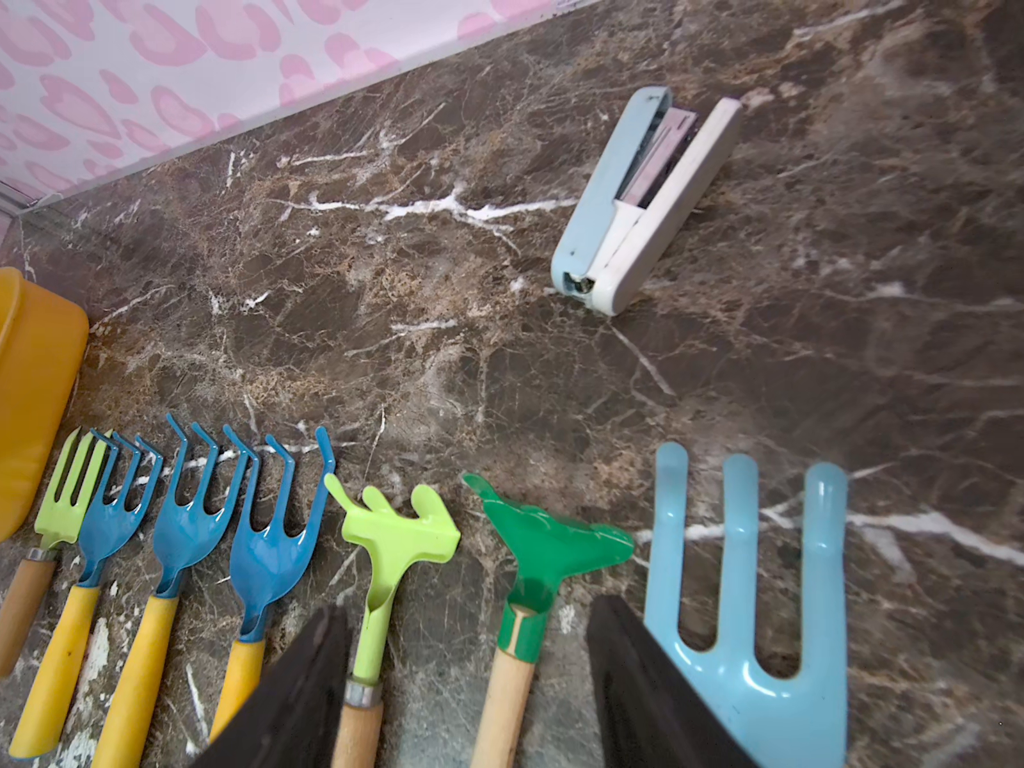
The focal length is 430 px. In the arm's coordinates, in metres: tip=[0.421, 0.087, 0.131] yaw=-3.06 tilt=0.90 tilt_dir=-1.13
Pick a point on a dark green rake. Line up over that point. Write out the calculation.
Dark green rake: at (544, 546)
Going straight down, the gripper lands at: (574, 598)
Error right in the image ~ -0.009 m
Error up in the image ~ 0.021 m
Image right, in the arm's axes = (cos(yaw), sin(yaw)) = (cos(-3.06), sin(-3.06)) = (-0.997, -0.082)
Image up, in the arm's axes = (-sin(yaw), cos(yaw)) = (0.082, -0.997)
Move = error right * image right + error up * image up = -0.009 * (-0.997, -0.082) + 0.021 * (0.082, -0.997) = (0.011, -0.020) m
Target = tip + move = (0.421, 0.087) + (0.011, -0.020) = (0.432, 0.067) m
Length of the move = sqrt(0.011**2 + (-0.020)**2) = 0.023 m
Lined up already (within 0.02 m)? 0.023 >= 0.02, so no
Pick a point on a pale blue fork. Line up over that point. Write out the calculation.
Pale blue fork: at (745, 631)
Going straight down, the gripper lands at: (574, 598)
Error right in the image ~ 0.064 m
Error up in the image ~ -0.007 m
Image right, in the arm's axes = (cos(yaw), sin(yaw)) = (cos(-3.06), sin(-3.06)) = (-0.997, -0.082)
Image up, in the arm's axes = (-sin(yaw), cos(yaw)) = (0.082, -0.997)
Move = error right * image right + error up * image up = 0.064 * (-0.997, -0.082) + (-0.007) * (0.082, -0.997) = (-0.064, 0.002) m
Target = tip + move = (0.421, 0.087) + (-0.064, 0.002) = (0.357, 0.089) m
Length of the move = sqrt((-0.064)**2 + 0.002**2) = 0.064 m
Lined up already (within 0.02 m)? 0.064 >= 0.02, so no
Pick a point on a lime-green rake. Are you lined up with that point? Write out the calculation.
Lime-green rake: at (392, 531)
Going straight down, the gripper lands at: (574, 598)
Error right in the image ~ -0.092 m
Error up in the image ~ 0.029 m
Image right, in the arm's axes = (cos(yaw), sin(yaw)) = (cos(-3.06), sin(-3.06)) = (-0.997, -0.082)
Image up, in the arm's axes = (-sin(yaw), cos(yaw)) = (0.082, -0.997)
Move = error right * image right + error up * image up = -0.092 * (-0.997, -0.082) + 0.029 * (0.082, -0.997) = (0.094, -0.021) m
Target = tip + move = (0.421, 0.087) + (0.094, -0.021) = (0.515, 0.066) m
Length of the move = sqrt(0.094**2 + (-0.021)**2) = 0.096 m
Lined up (within 0.02 m)? 0.096 >= 0.02, so no
